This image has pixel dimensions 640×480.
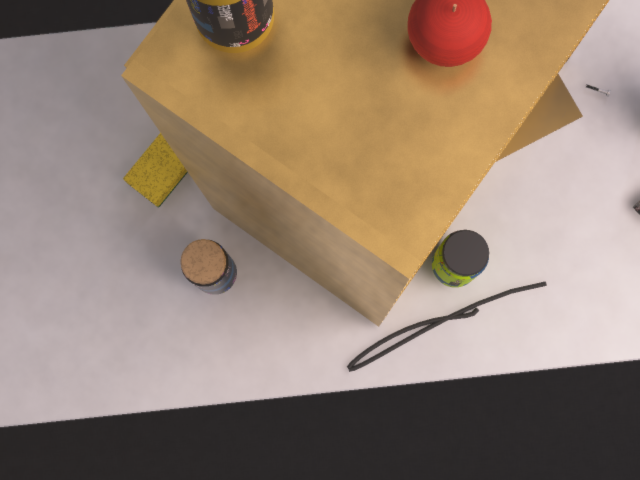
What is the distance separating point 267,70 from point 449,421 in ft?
4.401

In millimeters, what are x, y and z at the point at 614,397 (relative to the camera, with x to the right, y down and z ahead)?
(586, 313, 2034)

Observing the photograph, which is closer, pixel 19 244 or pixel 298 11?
pixel 298 11

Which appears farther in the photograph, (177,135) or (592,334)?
(592,334)

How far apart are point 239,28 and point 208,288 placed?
600 millimetres

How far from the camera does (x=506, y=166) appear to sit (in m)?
1.436

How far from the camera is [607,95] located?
1441 millimetres

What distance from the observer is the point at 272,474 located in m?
2.025

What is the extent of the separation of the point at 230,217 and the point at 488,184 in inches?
14.33

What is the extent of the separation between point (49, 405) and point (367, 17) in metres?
0.811

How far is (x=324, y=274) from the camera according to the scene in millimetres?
1230

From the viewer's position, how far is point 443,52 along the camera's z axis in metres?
0.777

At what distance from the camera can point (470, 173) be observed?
80.9cm

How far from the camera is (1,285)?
142.4 cm

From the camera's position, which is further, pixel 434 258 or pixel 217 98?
pixel 434 258

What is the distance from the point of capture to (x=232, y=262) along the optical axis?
1364mm

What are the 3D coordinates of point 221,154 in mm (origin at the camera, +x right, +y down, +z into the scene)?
(-83, -72, 859)
